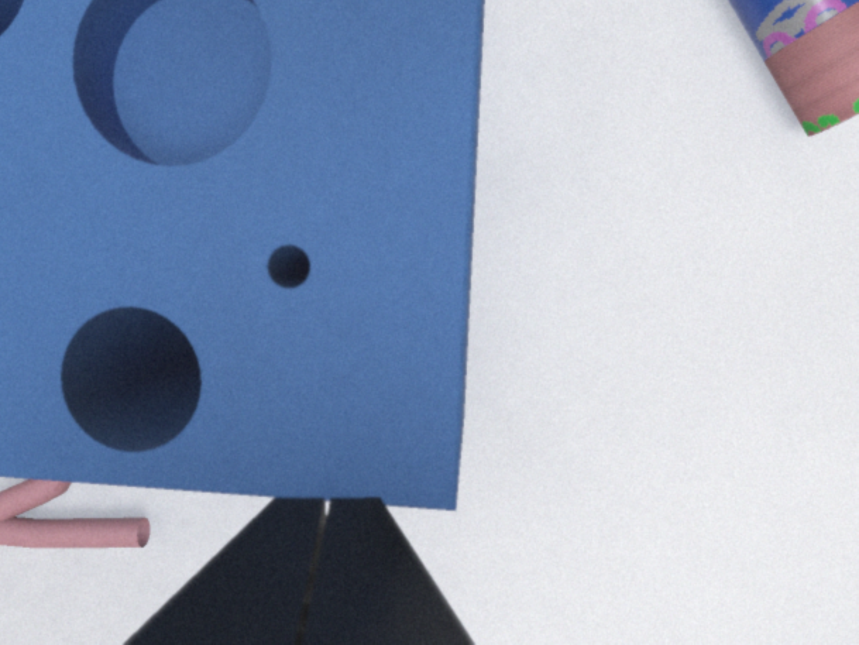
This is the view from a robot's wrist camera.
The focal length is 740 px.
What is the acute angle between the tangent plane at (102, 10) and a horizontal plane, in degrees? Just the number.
90
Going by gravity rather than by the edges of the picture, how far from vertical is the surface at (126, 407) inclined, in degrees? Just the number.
0
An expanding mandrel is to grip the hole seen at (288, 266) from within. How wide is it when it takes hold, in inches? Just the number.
0.2
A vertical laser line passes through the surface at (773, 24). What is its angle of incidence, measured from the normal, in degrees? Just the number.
61
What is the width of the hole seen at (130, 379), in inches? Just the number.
0.8
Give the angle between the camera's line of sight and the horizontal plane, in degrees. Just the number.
84
